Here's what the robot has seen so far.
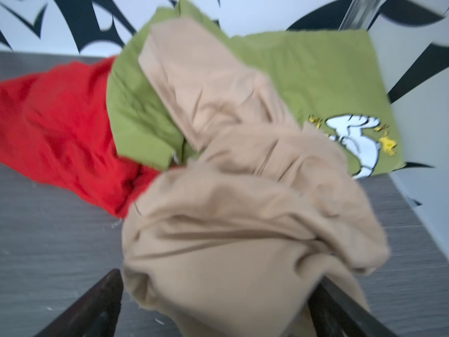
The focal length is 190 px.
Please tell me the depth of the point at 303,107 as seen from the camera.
Roughly 0.278 metres.
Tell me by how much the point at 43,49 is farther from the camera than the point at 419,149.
Roughly 0.073 metres.
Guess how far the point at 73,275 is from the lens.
Roughly 0.151 metres.
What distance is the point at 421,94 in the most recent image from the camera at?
Roughly 0.284 metres.
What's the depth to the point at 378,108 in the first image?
Roughly 0.292 metres.
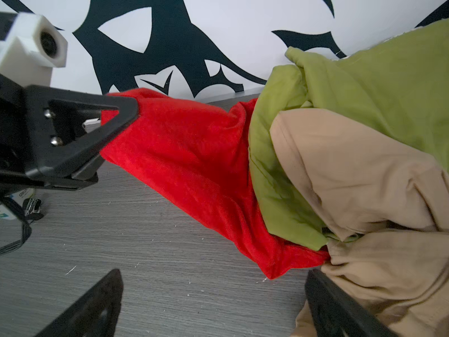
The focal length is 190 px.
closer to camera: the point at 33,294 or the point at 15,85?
The point at 15,85.
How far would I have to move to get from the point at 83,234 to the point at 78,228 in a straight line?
Roughly 0.023 metres.
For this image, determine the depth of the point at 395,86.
Roughly 0.249 metres.
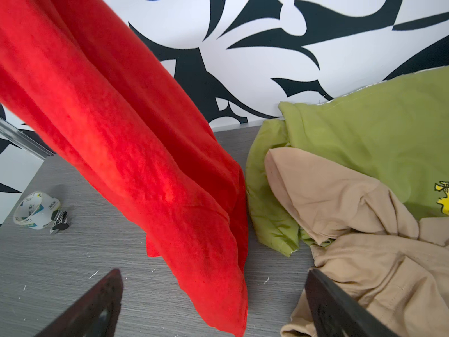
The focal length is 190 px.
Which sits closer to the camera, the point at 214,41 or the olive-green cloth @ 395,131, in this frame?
The olive-green cloth @ 395,131.
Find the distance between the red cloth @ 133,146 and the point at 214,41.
Roughly 0.342 metres.
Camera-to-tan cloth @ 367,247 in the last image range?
Roughly 0.217 metres.
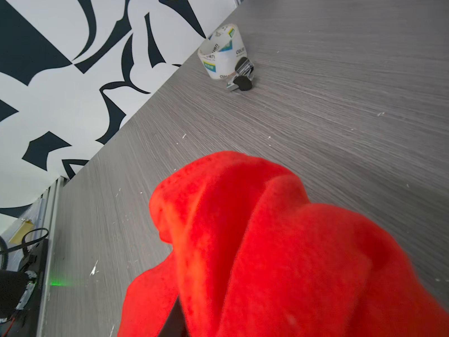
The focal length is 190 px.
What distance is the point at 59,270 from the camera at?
Roughly 0.316 metres.
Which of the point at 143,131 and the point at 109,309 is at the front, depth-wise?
The point at 109,309.
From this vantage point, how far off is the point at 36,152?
Roughly 0.484 metres.
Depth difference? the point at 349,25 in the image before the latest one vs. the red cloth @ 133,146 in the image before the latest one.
Roughly 0.226 metres.
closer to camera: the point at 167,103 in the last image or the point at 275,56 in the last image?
The point at 275,56 in the last image.
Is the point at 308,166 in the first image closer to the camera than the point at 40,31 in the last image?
Yes.
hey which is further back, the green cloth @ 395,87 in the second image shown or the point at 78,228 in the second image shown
The point at 78,228 in the second image shown.
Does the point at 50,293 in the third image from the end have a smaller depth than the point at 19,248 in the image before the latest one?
Yes.
